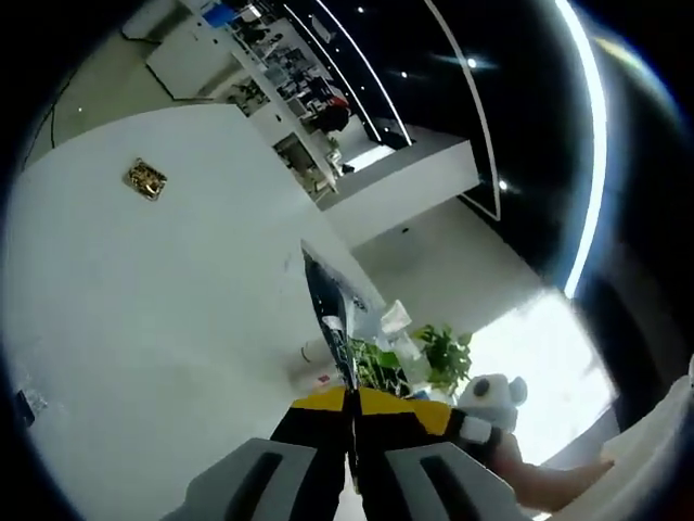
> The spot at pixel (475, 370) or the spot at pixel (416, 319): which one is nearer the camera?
the spot at pixel (475, 370)
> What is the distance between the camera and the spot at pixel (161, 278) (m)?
0.18 m
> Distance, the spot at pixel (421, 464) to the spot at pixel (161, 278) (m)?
0.26 m
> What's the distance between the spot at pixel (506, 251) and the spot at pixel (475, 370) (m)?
1.66 m
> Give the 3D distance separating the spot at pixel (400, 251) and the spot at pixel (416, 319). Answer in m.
1.13 m
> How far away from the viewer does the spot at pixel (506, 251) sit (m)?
2.60 m
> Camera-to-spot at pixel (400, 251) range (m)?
3.35 m
